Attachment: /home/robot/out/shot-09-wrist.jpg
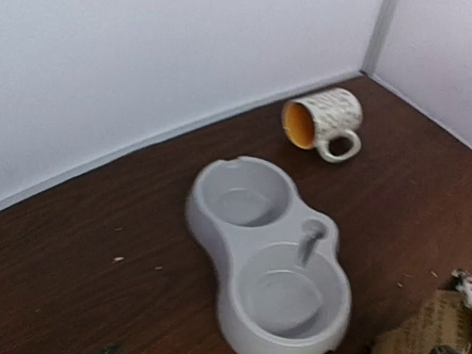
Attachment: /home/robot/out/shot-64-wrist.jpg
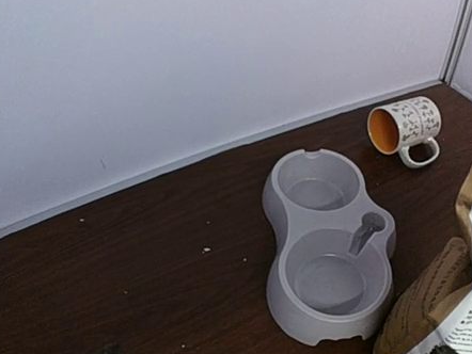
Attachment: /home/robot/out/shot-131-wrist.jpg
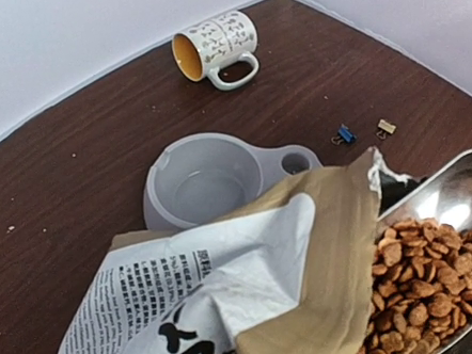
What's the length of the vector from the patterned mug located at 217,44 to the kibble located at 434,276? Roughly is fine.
approximately 492 millimeters
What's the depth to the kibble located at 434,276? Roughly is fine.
approximately 113 millimeters
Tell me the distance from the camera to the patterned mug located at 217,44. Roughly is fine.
approximately 530 millimeters
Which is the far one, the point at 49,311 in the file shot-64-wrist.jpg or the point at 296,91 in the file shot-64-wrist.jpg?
the point at 296,91 in the file shot-64-wrist.jpg
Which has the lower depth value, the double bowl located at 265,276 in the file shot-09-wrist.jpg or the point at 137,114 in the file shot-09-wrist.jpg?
the double bowl located at 265,276 in the file shot-09-wrist.jpg
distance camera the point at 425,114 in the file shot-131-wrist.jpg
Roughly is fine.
approximately 547 millimeters
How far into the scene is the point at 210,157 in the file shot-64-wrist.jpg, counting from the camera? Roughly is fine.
approximately 629 millimeters
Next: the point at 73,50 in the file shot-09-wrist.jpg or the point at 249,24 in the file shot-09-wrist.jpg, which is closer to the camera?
the point at 73,50 in the file shot-09-wrist.jpg
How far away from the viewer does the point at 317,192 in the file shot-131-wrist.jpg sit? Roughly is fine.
approximately 126 millimeters
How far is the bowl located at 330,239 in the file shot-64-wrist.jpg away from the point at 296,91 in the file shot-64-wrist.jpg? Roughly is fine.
approximately 328 millimeters
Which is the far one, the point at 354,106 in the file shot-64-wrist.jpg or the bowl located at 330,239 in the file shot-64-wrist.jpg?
the point at 354,106 in the file shot-64-wrist.jpg
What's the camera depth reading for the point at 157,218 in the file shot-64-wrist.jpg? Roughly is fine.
approximately 536 millimeters
